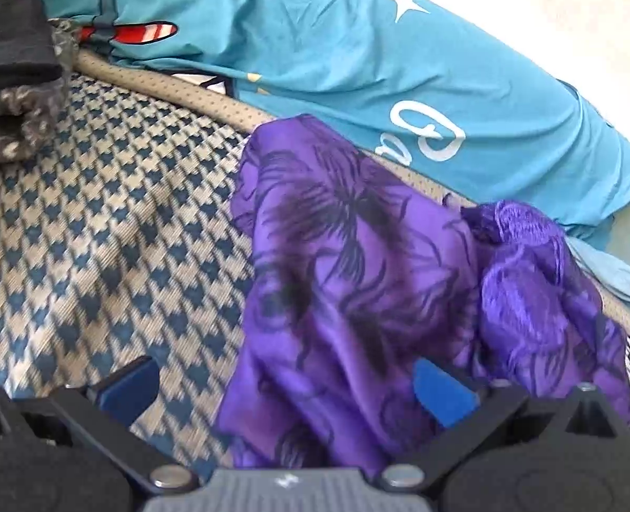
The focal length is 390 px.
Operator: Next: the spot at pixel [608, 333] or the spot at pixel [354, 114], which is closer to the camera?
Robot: spot at pixel [608, 333]
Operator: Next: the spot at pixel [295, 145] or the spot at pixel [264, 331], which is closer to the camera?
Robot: spot at pixel [264, 331]
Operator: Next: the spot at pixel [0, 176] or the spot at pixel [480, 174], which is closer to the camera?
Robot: spot at pixel [0, 176]
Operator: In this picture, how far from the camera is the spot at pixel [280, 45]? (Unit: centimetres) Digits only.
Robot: 34.0
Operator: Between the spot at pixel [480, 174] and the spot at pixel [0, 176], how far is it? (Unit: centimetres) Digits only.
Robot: 42.9
